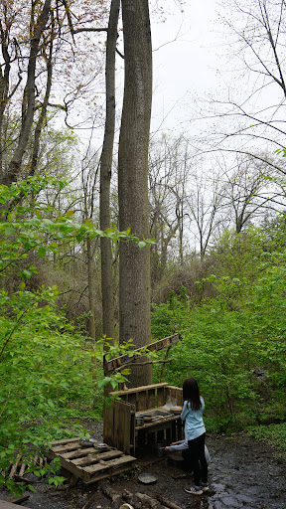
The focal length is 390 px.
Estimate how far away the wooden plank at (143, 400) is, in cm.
599.2
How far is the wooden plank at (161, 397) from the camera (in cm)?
636.3
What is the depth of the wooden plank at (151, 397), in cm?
612.5
